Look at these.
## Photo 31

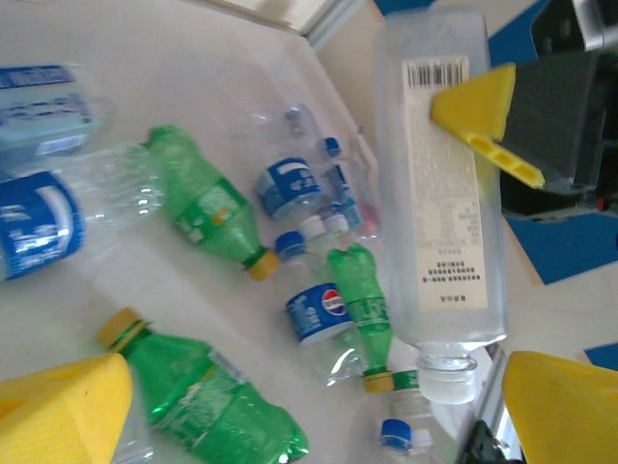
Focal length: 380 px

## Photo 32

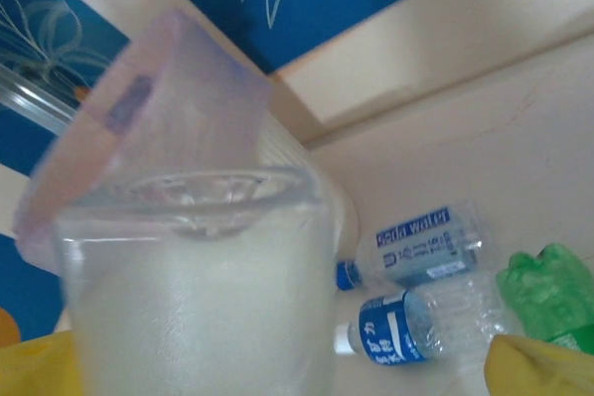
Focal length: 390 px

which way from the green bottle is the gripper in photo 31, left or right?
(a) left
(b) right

(b)

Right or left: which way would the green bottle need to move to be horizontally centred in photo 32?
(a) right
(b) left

(b)

